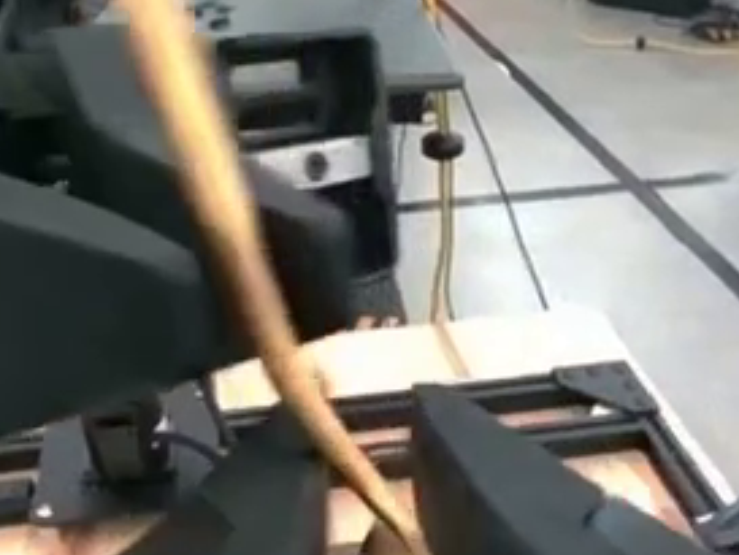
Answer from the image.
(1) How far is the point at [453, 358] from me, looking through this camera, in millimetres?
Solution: 735 mm
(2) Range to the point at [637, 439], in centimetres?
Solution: 64.0 cm
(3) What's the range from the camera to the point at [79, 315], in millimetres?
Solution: 95 mm
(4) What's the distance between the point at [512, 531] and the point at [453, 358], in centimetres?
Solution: 66.7 cm
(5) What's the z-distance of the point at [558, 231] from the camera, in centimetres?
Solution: 275.2 cm
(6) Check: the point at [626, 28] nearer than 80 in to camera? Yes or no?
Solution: no
